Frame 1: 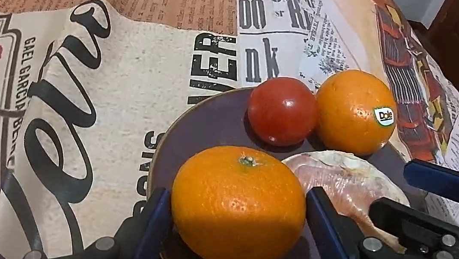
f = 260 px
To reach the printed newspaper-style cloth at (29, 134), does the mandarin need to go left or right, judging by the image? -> Left.
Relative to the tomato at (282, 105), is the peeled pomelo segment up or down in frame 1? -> Down.
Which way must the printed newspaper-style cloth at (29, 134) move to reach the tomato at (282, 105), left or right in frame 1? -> Right.
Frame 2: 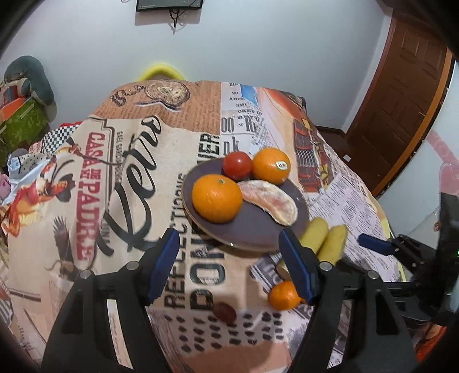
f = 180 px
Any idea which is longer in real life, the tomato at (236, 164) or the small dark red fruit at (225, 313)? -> The tomato.
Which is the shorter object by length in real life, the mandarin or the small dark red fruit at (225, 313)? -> The small dark red fruit.
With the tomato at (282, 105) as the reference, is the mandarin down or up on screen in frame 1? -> Down.
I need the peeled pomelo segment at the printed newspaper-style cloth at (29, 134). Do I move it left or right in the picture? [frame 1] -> Left.
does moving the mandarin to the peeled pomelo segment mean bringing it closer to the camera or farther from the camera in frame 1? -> Farther.
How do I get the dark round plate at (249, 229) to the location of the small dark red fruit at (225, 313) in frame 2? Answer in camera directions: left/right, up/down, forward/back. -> Left: 0.031 m / down: 0.076 m / back: 0.076 m.
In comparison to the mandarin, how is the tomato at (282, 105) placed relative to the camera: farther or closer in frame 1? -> Farther.
